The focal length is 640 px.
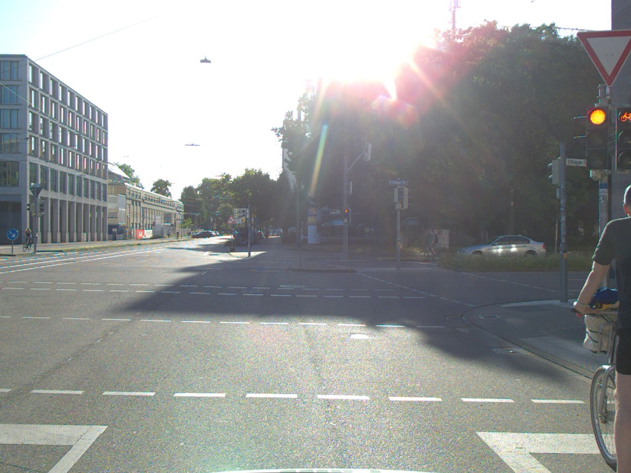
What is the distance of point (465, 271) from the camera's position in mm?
24019

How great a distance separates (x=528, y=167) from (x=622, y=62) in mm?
36962

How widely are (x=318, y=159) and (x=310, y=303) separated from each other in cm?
3267

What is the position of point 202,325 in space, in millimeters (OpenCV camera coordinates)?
(-1912, 1435, 10712)

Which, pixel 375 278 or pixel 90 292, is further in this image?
pixel 375 278

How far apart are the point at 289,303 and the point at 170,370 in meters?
7.13

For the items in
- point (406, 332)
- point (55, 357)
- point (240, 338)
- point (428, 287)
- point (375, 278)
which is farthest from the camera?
point (375, 278)

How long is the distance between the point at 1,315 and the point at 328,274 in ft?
43.6

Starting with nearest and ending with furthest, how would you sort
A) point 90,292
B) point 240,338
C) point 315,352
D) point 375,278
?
point 315,352 → point 240,338 → point 90,292 → point 375,278

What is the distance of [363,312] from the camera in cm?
1303

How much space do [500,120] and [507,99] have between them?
1360 millimetres

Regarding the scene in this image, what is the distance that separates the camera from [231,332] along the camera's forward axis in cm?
1006

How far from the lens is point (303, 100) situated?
51.3 meters

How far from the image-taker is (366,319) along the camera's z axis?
12178 mm

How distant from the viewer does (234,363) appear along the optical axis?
7.77m

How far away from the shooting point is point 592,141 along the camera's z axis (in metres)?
8.58

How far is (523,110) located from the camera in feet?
145

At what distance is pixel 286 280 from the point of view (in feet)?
66.9

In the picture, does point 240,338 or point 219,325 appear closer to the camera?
point 240,338

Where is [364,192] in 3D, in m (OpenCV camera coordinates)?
(3.43, -2.94, 45.06)

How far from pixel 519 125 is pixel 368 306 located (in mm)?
37270

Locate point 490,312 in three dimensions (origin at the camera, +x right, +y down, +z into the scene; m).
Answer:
(3.60, 1.49, 13.21)

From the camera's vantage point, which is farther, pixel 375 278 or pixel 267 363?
pixel 375 278
